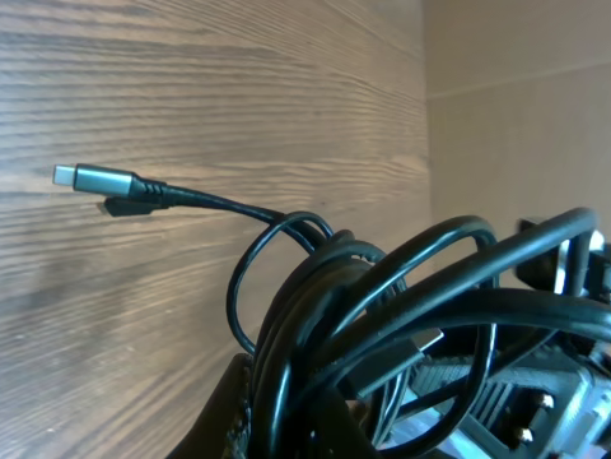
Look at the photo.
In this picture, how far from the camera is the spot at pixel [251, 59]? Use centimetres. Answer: 42.0 cm
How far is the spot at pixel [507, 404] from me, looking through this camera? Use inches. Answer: 8.5 in
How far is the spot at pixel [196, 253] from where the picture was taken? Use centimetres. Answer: 35.6 cm
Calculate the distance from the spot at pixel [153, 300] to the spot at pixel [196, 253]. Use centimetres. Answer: 5.8 cm
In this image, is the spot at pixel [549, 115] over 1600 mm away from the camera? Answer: No
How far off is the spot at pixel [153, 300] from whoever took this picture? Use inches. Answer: 12.5 in
